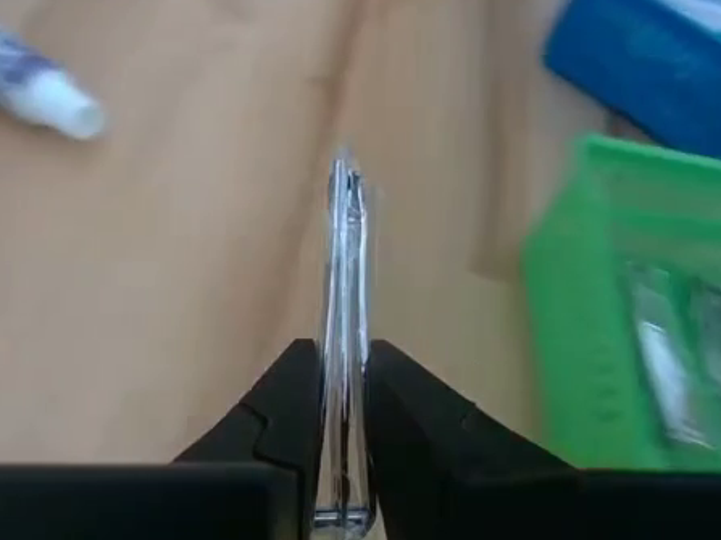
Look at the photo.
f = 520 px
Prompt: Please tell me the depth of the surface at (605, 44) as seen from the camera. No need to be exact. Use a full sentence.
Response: The surface at (605, 44) lies at roughly 26 cm from the camera.

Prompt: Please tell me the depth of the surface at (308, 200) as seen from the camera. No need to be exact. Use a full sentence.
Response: The surface at (308, 200) lies at roughly 21 cm from the camera.

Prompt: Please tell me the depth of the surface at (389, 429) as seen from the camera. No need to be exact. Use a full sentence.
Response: The surface at (389, 429) lies at roughly 8 cm from the camera.

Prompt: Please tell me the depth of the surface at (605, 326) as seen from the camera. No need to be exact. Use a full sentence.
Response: The surface at (605, 326) lies at roughly 15 cm from the camera.

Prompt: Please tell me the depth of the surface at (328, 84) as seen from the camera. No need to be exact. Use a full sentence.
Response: The surface at (328, 84) lies at roughly 24 cm from the camera.

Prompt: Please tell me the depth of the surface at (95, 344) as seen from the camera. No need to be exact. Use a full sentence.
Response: The surface at (95, 344) lies at roughly 16 cm from the camera.

